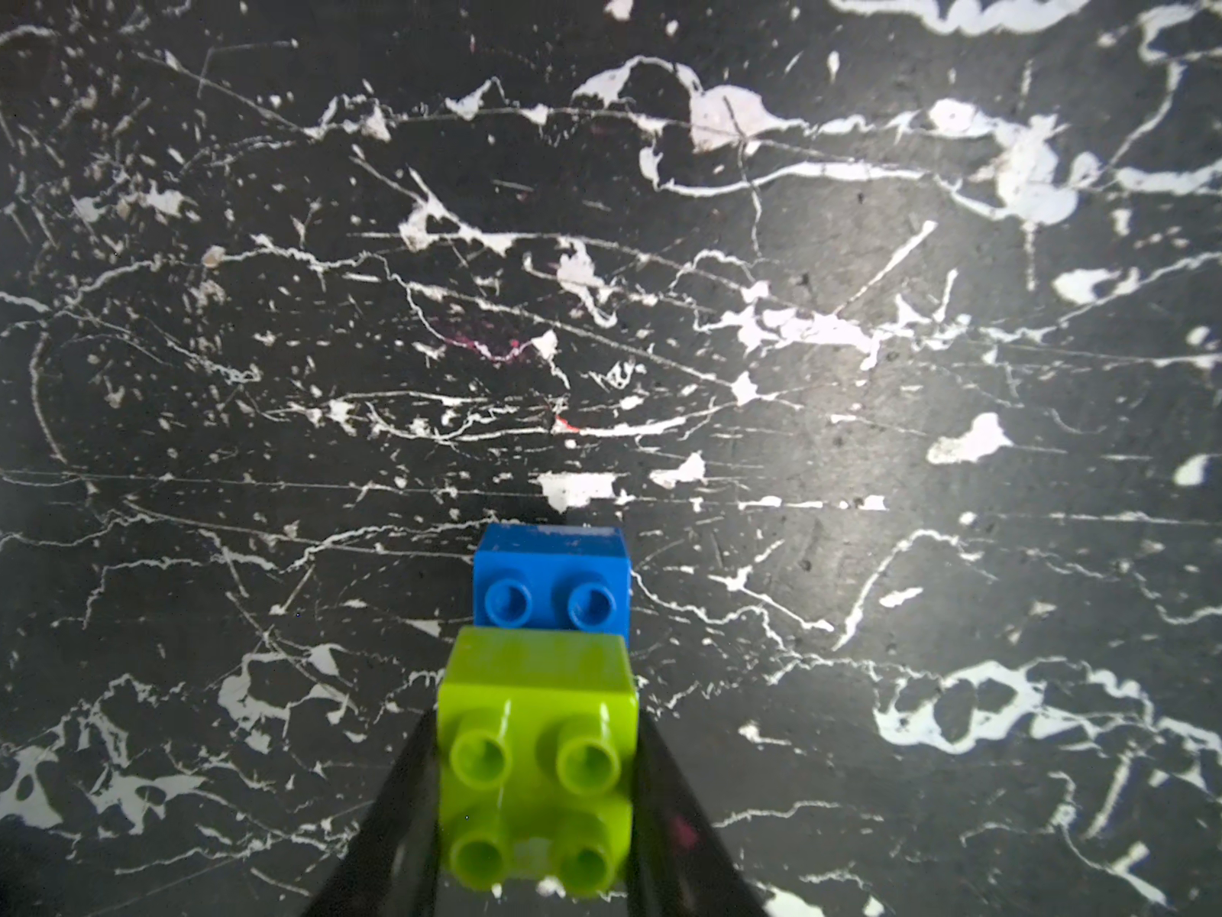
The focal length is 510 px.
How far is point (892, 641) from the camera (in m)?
0.139
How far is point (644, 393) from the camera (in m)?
0.133
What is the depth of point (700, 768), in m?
0.148
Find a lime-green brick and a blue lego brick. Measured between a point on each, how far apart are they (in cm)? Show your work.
Lime-green brick: at (535, 698), depth ≈ 8.1 cm
Blue lego brick: at (551, 575), depth ≈ 10.1 cm
Difference in the image plane ≈ 1.4 cm
Depth difference = 10.1 - 8.1 = 2.0 cm
Total distance = √(difference in the image plane² + depth difference²) = √(1.4² + 2.0²) = 2.4 cm
